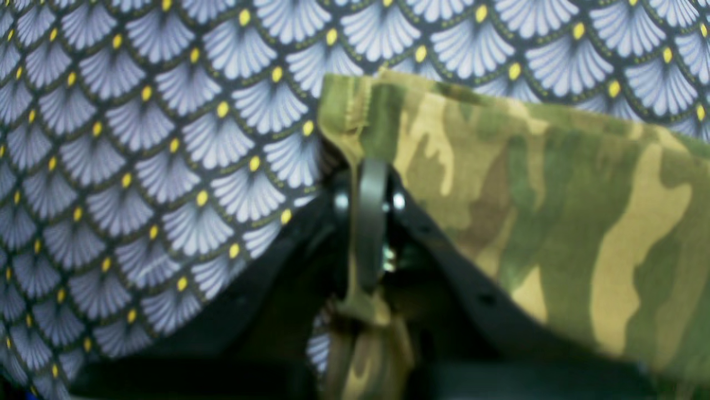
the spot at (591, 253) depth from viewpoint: 11.9 cm
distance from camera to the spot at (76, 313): 13.8 cm
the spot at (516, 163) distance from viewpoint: 11.8 cm
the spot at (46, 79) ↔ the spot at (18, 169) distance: 4.4 cm
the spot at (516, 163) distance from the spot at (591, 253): 4.7 cm
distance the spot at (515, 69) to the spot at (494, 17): 2.3 cm
